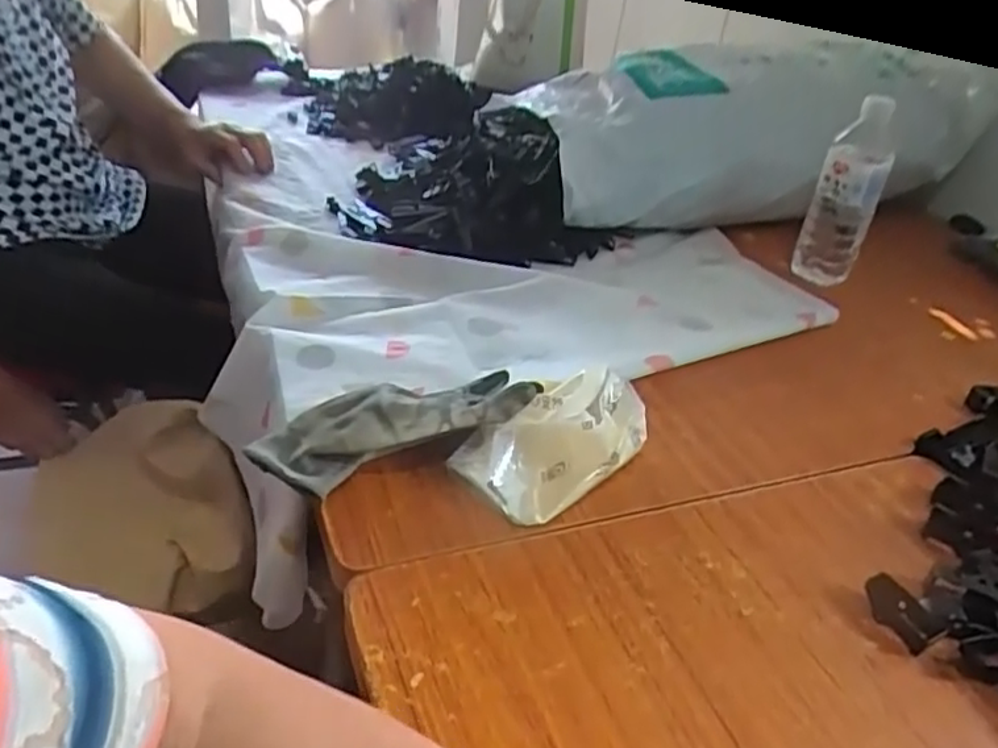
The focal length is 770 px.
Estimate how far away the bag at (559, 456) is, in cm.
56.8
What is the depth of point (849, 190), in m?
0.838
